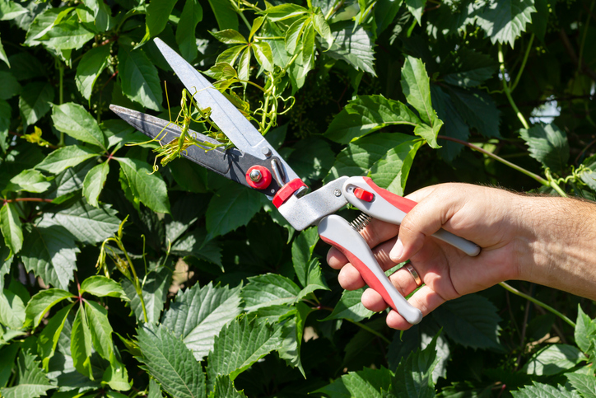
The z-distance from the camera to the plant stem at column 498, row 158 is 0.51 meters.
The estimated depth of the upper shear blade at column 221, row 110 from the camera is 0.46 meters.
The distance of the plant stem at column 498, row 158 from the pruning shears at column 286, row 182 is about 0.19 meters.
